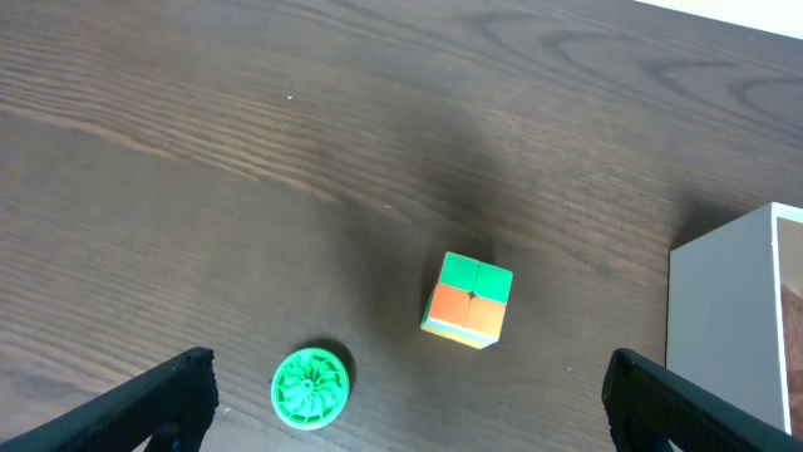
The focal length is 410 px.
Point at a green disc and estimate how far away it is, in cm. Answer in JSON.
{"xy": [311, 386], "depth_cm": 27.2}
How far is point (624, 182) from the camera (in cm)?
37.6
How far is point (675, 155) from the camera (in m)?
0.392
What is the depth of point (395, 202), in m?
0.354
